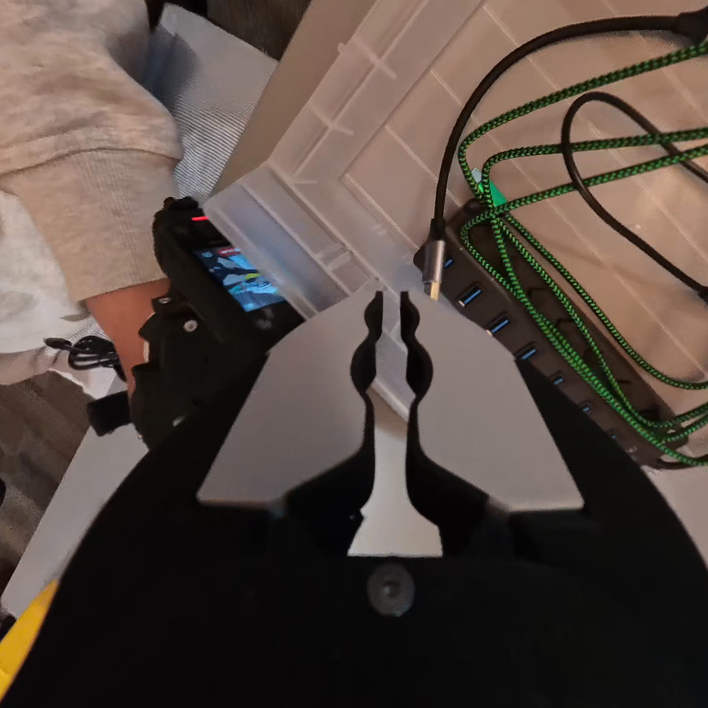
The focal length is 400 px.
please estimate depth for the point at (41, 470)
(in cm) Digits only.
Answer:
203.1
Depth to the point at (86, 122), please. (in cm) Digits only.
Answer:
20.1
what is distance of the loose silver plug located at (432, 267) to the camera
(in cm) Digits only.
Answer:
18.6
what depth is the lit screen located at (228, 278) at
(in cm) Digits only.
Answer:
16.9
How far into the scene is the point at (631, 416), counting from the camera? (in cm) Digits only.
Answer:
19.2
Quick one: the point at (587, 454) or the point at (273, 132), which is farther out from the camera?
Answer:
point at (273, 132)
